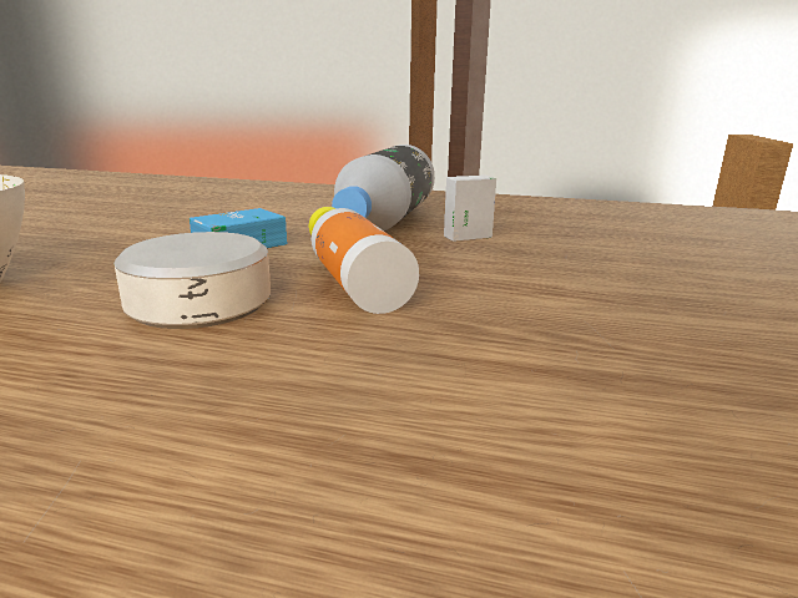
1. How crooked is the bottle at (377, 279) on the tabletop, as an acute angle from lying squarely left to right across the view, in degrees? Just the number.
69
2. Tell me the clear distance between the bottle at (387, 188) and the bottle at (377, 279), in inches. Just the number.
0.3
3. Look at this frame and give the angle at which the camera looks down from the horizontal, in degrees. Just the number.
21
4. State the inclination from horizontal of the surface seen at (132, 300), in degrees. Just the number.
90
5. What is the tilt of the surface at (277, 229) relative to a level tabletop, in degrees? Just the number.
90
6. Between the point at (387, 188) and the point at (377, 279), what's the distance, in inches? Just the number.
6.8
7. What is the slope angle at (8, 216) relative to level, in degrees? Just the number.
74
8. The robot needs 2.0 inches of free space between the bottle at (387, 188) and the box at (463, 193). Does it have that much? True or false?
false
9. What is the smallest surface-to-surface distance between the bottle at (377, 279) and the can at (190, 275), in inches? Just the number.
1.4
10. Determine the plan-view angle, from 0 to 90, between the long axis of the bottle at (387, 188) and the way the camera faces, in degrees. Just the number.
15
